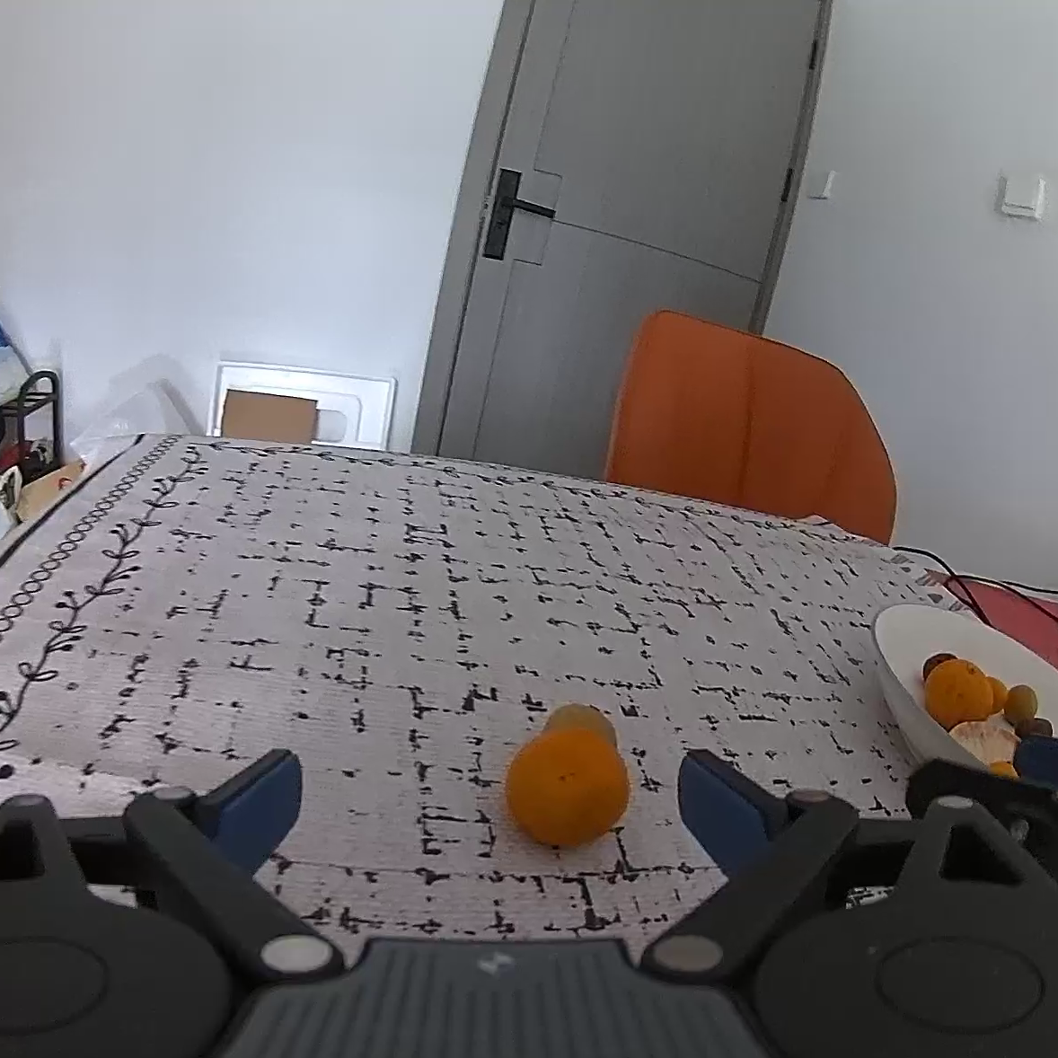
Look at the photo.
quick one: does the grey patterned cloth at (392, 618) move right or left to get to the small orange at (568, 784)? right
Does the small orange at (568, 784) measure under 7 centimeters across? Yes.
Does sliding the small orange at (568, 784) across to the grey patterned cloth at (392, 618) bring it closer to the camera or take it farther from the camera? farther
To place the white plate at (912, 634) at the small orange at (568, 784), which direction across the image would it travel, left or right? left
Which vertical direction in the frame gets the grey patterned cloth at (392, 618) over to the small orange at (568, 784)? down
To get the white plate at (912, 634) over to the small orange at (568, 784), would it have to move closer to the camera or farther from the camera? closer
